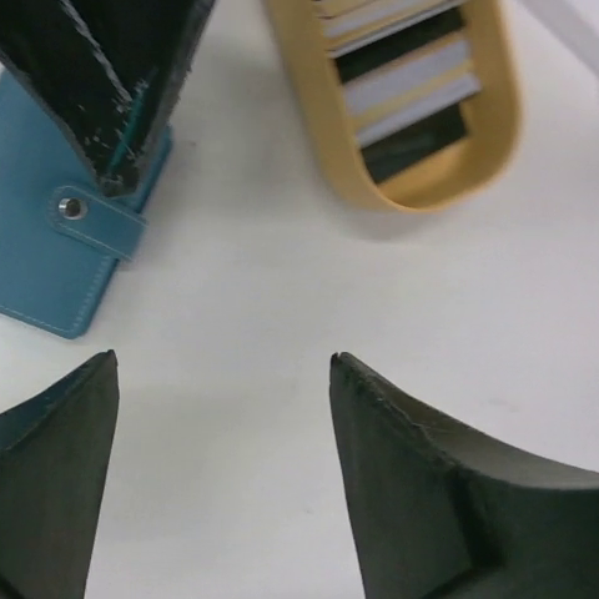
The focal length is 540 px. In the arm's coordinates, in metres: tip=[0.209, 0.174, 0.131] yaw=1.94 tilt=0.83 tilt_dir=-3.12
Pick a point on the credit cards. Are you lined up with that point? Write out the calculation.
Credit cards: pixel (407, 81)
Spot straight below the gripper: (139, 308)
Gap right in the picture ≈ 0.132 m
Gap up in the picture ≈ 0.112 m
Picture right, in the arm's axes = (cos(yaw), sin(yaw)) = (cos(1.94), sin(1.94)) = (-0.361, 0.933)
Picture up, in the arm's axes = (-sin(yaw), cos(yaw)) = (-0.933, -0.361)
Move = gap right × picture right + gap up × picture up = 0.132 × (-0.361, 0.933) + 0.112 × (-0.933, -0.361) = (-0.152, 0.083) m
New position = tip + move = (0.209, 0.174) + (-0.152, 0.083) = (0.057, 0.257) m
Length of the move = √((-0.152)² + 0.083²) = 0.173 m
Lined up (within 0.02 m)? 0.173 ≥ 0.02, so no
